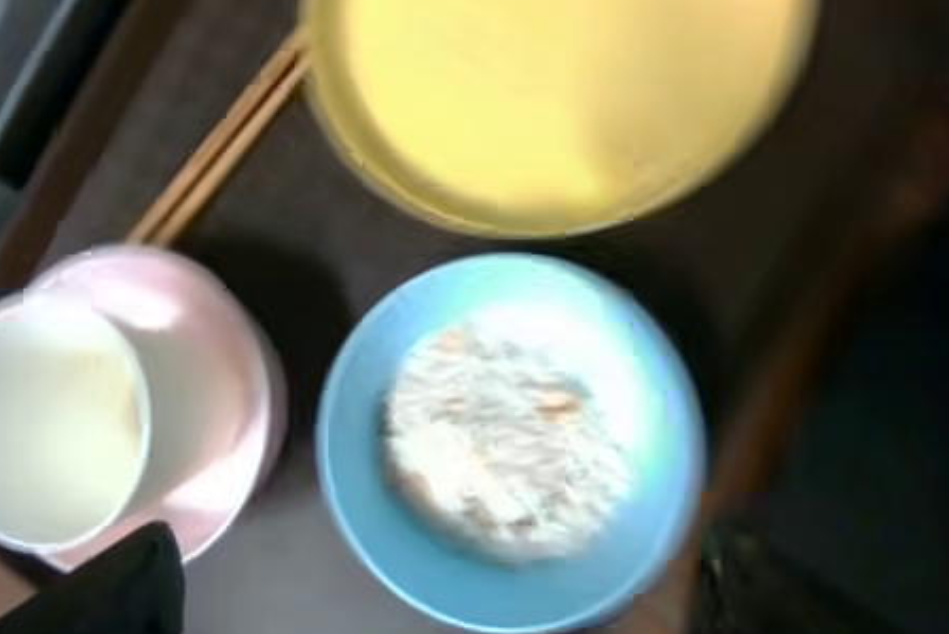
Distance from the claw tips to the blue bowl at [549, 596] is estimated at 0.16 m.
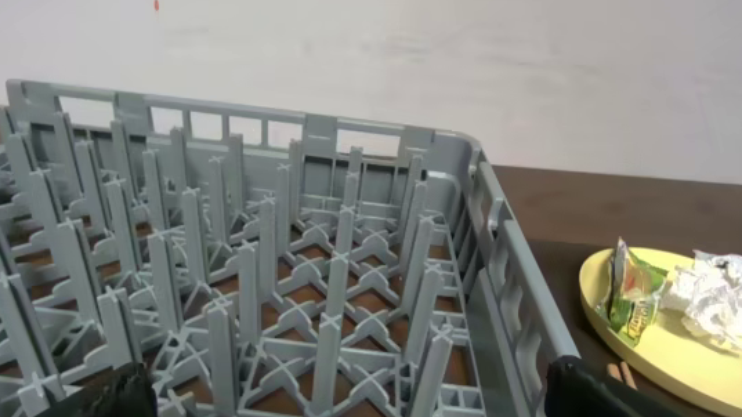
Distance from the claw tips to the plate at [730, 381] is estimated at 0.36 m.
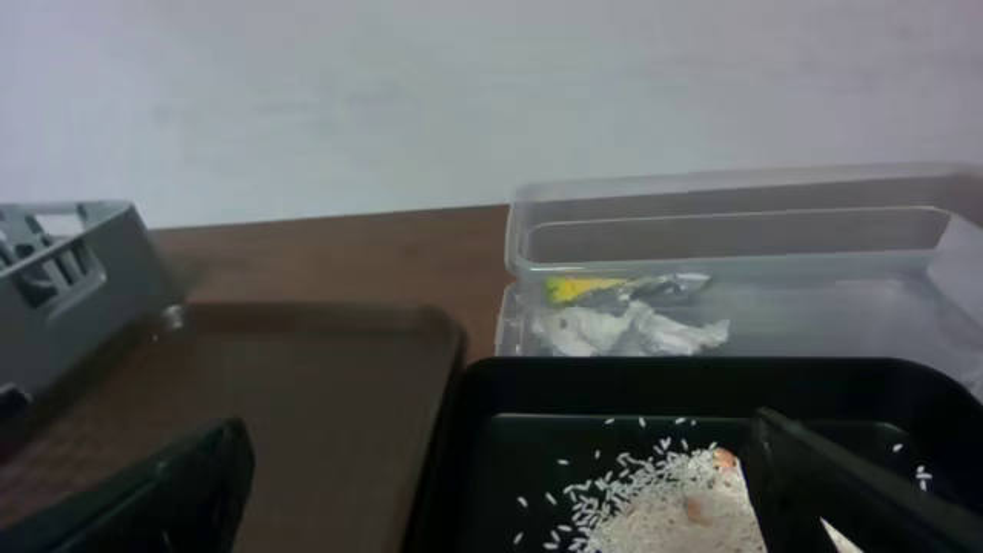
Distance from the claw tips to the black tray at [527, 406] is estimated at 0.23 m.
